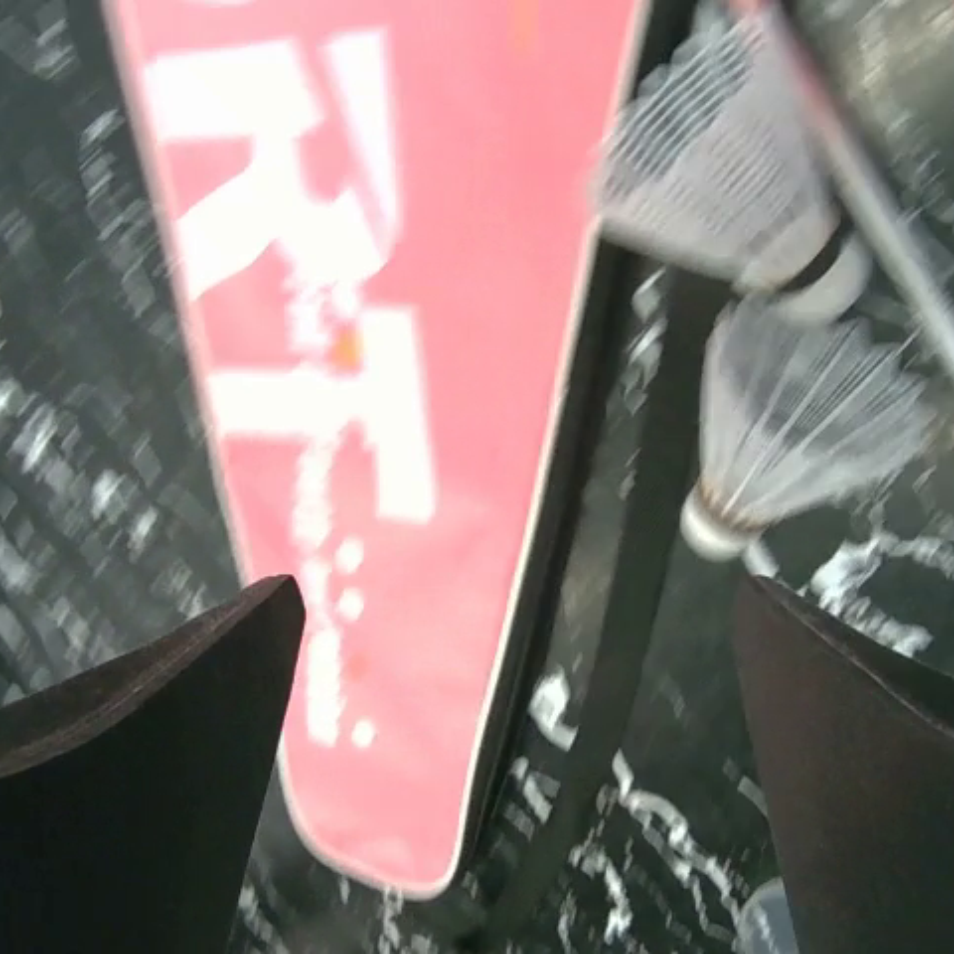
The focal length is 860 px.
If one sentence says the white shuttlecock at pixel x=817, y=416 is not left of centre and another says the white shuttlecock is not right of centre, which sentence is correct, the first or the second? the first
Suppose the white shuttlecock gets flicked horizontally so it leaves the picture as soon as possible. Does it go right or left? right
